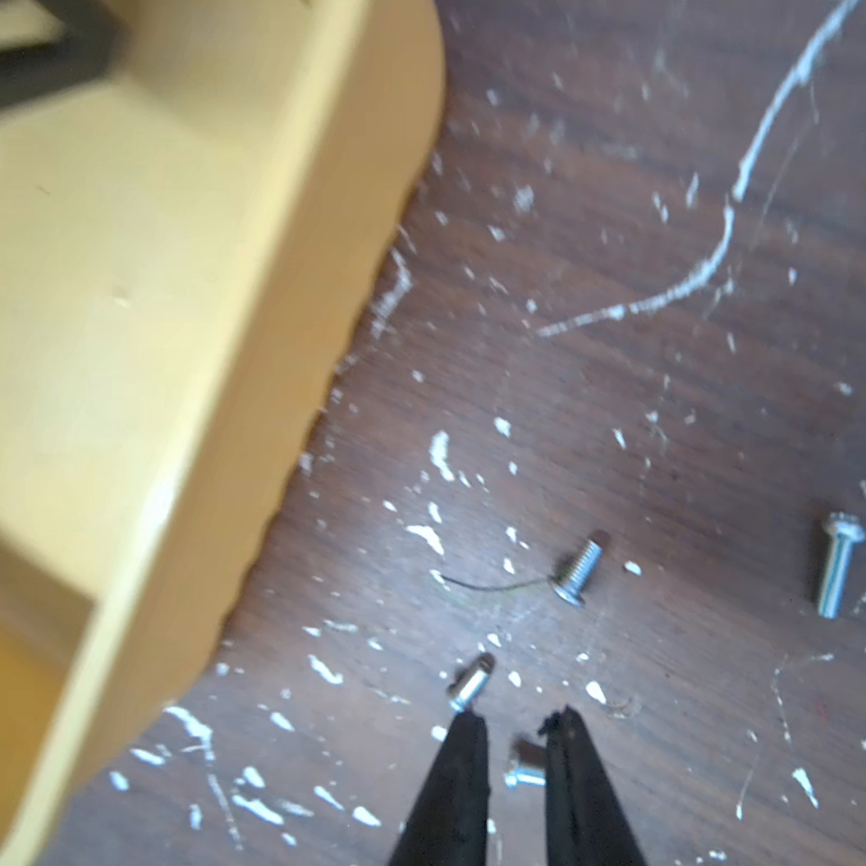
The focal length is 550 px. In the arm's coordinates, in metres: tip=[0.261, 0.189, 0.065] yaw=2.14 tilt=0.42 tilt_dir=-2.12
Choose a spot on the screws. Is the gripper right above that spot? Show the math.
Screws: at (581, 570)
Spot straight below the gripper: (549, 614)
Error right in the image ≈ 0.009 m
Error up in the image ≈ 0.013 m
Image right, in the arm's axes = (cos(yaw), sin(yaw)) = (cos(2.14), sin(2.14)) = (-0.539, 0.842)
Image up, in the arm's axes = (-sin(yaw), cos(yaw)) = (-0.842, -0.539)
Move = error right * image right + error up * image up = 0.009 * (-0.539, 0.842) + 0.013 * (-0.842, -0.539) = (-0.016, 0.001) m
Target = tip + move = (0.261, 0.189) + (-0.016, 0.001) = (0.245, 0.190) m
Distance to move = sqrt((-0.016)^2 + 0.001^2) = 0.016 m
Lined up (within 0.02 m)? 0.016 < 0.02, so yes
